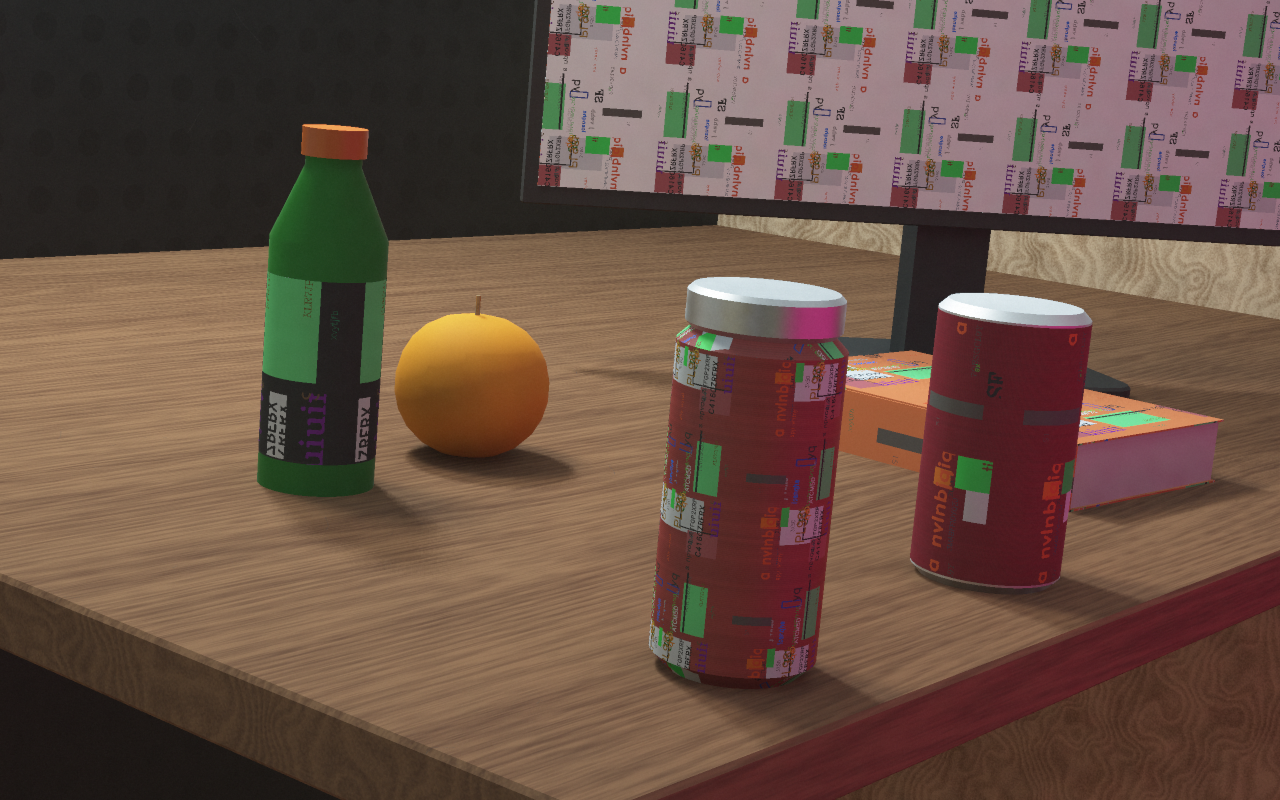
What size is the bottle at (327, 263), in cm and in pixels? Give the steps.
Real size ≈ 17.0 cm
Edges: (314, 496), (335, 125)
Size in pixels = sqrt((335 - 314)^2 + (496 - 125)^2) = 372 px
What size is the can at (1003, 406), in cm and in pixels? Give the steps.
Real size ≈ 12.8 cm
Edges: (981, 591), (1017, 296)
Size in pixels = sqrt((1017 - 981)^2 + (591 - 296)^2) = 297 px
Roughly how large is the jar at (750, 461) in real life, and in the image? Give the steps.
Real size ≈ 14.5 cm
Edges: (728, 687), (769, 279)
Size in pixels = sqrt((769 - 728)^2 + (687 - 279)^2) = 410 px
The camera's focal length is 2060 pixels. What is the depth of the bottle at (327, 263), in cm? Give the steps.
Distance from the camera = focal length * real size / size in pixels = 2060 * 17.0 / 372 = 94.1 cm
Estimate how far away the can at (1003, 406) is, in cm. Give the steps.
Distance from the camera = focal length * real size / size in pixels = 2060 * 12.8 / 297 = 88.8 cm
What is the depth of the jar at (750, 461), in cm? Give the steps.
Distance from the camera = focal length * real size / size in pixels = 2060 * 14.5 / 410 = 72.9 cm
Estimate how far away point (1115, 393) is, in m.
1.375
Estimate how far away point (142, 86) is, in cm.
165.6
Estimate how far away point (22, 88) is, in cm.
157.0
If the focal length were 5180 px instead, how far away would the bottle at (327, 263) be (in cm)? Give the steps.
Distance from the camera = focal length * real size / size in pixels = 5180 * 17.0 / 372 = 236.7 cm
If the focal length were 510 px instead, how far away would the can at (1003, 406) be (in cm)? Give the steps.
Distance from the camera = focal length * real size / size in pixels = 510 * 12.8 / 297 = 22.0 cm
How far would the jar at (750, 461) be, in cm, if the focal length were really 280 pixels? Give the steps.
Distance from the camera = focal length * real size / size in pixels = 280 * 14.5 / 410 = 9.9 cm
